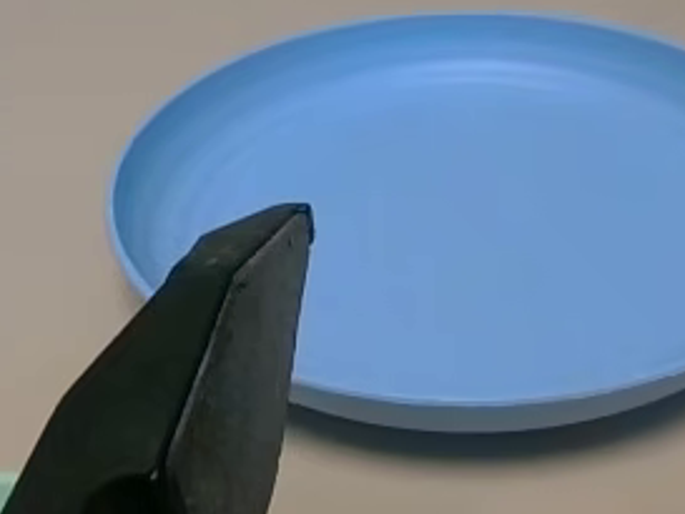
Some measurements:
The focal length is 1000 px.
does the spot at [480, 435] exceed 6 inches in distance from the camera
yes
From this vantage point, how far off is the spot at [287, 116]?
12.4 inches
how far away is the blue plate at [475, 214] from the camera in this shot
10.7 inches
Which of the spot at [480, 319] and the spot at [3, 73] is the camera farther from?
the spot at [3, 73]
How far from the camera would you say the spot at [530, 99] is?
12.5 inches
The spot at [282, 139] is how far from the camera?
12.1 inches
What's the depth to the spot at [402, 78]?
13.0 inches
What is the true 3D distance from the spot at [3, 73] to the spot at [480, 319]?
9.0 inches
